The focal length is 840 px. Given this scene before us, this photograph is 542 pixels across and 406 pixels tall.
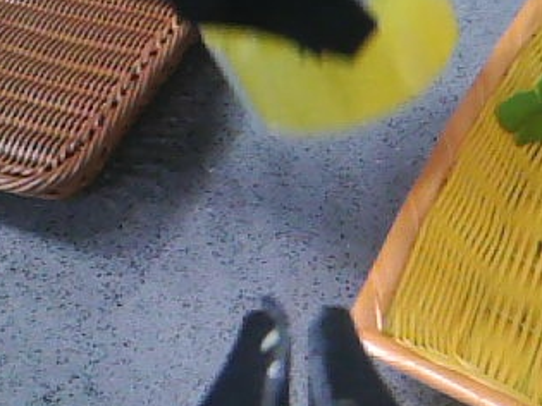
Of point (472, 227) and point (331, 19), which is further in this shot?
point (472, 227)

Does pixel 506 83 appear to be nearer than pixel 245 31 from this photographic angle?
No

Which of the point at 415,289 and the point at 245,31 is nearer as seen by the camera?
the point at 245,31

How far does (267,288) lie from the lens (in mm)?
464

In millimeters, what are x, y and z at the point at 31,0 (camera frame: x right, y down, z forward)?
(-179, -152, 628)

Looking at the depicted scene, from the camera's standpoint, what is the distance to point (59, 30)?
1.972 feet

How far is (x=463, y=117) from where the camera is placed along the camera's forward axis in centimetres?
43.6

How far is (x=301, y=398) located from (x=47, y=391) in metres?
0.371

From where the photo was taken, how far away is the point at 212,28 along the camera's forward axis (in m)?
0.323

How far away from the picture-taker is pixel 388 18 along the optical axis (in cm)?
33.1

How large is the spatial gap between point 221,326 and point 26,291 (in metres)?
0.114

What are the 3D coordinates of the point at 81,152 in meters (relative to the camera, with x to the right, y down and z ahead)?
(-0.101, -0.027, 0.452)

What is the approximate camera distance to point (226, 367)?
0.316 ft

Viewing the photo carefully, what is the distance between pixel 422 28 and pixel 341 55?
38 mm

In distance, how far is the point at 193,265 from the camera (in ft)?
1.570

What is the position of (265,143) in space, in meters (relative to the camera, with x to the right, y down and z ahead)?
(-0.003, -0.038, 0.531)

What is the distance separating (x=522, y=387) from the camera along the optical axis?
40.2cm

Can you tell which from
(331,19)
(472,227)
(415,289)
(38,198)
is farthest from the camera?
(38,198)

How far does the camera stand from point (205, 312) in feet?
1.505

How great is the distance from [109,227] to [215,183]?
69mm

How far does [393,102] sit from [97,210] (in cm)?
22.8

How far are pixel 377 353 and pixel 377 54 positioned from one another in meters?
0.126

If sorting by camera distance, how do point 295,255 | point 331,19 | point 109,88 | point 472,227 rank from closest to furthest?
point 331,19, point 472,227, point 295,255, point 109,88
